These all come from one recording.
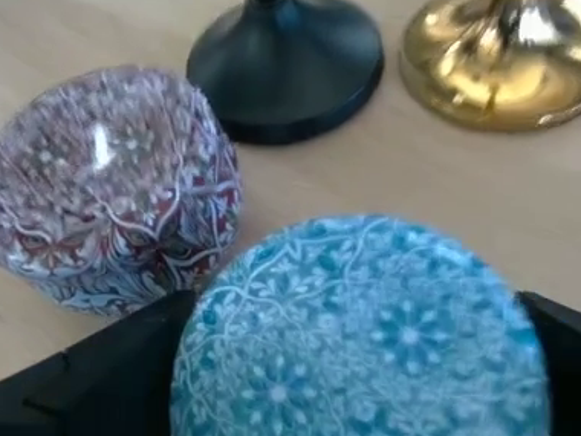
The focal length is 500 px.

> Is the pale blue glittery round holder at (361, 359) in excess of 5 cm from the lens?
yes
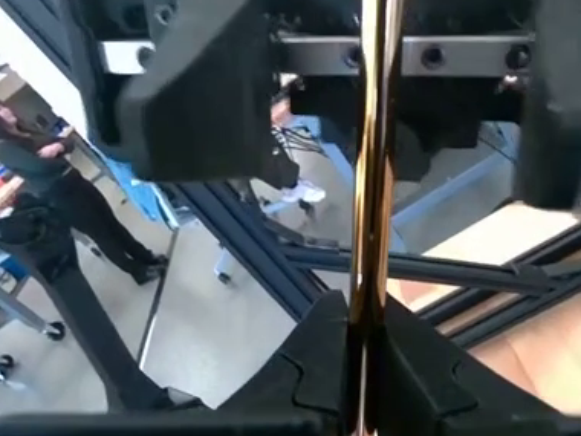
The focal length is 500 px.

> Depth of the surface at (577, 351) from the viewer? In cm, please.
Measured from the camera, the surface at (577, 351) is 46 cm away.
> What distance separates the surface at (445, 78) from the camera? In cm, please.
The picture puts the surface at (445, 78) at a depth of 14 cm.
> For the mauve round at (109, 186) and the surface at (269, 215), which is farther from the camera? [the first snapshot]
Of the mauve round at (109, 186) and the surface at (269, 215), the one with the larger depth is the surface at (269, 215).
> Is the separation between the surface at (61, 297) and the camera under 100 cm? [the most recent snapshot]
yes
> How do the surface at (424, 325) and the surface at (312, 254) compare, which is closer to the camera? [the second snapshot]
Measured from the camera, the closer of the surface at (424, 325) and the surface at (312, 254) is the surface at (424, 325).
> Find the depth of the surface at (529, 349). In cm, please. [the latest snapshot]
The camera is separated from the surface at (529, 349) by 49 cm.
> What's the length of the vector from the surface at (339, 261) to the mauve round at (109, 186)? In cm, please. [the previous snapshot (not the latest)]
The surface at (339, 261) and the mauve round at (109, 186) sit about 6 cm from each other.
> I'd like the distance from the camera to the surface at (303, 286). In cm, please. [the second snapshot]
The range from the camera to the surface at (303, 286) is 50 cm.
